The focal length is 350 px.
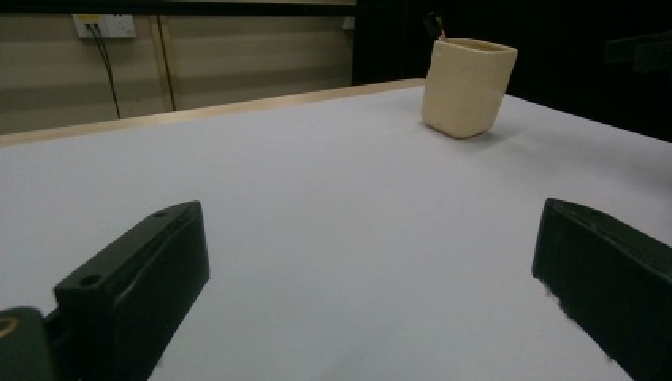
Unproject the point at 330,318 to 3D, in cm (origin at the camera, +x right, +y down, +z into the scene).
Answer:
(-0.4, 7.5, 20.3)

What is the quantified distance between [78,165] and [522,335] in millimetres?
389

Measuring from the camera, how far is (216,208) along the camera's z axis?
28.5cm

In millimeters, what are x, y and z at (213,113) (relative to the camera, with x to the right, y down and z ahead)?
(-183, -115, 510)

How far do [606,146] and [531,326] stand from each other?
0.388 metres

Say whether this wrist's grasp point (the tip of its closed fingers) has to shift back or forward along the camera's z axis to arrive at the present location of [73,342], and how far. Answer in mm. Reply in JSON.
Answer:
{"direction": "back", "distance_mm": 59}

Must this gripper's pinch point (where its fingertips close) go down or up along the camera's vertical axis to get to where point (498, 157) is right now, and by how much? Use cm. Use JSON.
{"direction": "up", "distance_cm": 4.7}

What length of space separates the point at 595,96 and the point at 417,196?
93.0 centimetres

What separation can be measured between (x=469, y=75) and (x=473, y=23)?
99.9cm

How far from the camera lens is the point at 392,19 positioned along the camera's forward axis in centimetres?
142.3

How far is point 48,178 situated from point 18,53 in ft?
3.757

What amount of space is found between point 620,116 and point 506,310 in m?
0.983

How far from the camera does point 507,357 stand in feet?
0.623

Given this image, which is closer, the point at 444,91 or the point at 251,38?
the point at 444,91

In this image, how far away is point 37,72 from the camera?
43.88 inches

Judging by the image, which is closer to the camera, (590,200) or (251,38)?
(590,200)

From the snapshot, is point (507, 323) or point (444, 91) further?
point (444, 91)

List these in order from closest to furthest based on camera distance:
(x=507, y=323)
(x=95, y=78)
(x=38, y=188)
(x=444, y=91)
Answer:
(x=507, y=323) → (x=38, y=188) → (x=444, y=91) → (x=95, y=78)

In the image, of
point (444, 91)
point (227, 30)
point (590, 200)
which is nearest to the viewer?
point (590, 200)

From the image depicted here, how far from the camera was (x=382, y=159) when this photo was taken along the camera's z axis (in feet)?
1.258

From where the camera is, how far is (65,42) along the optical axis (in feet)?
3.685

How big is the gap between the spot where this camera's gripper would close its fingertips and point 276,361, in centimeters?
11.1

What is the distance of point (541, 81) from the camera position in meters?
1.061

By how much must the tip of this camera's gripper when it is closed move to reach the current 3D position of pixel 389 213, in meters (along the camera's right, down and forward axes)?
(0.036, 0.012, 0.185)

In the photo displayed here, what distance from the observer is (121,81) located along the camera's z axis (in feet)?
4.172

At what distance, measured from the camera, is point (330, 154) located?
38.3 cm

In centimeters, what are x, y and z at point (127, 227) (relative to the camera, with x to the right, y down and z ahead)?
(-15.6, 2.8, 25.6)
